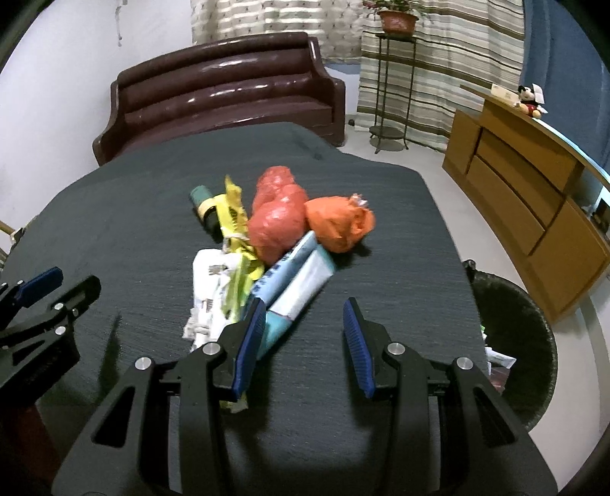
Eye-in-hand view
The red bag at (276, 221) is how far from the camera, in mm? Around 148 millimeters.
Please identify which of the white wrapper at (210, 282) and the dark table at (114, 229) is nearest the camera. The closer one is the white wrapper.
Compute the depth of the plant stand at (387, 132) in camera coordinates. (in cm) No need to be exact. That's 157 centimeters.
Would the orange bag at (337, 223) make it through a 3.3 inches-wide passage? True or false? true
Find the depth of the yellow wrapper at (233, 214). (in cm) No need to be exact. Close to 18 centimeters.
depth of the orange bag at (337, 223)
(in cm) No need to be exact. Roughly 15 centimeters from the viewpoint.
